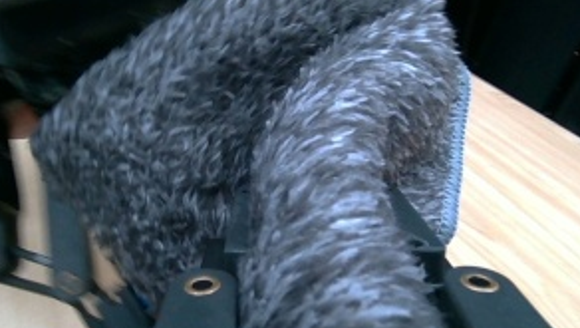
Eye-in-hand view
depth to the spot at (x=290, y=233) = 74 millimetres
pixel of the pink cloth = not in the image
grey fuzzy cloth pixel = (x=294, y=205)
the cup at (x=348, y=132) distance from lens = not in the image
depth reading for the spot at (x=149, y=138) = 104 millimetres
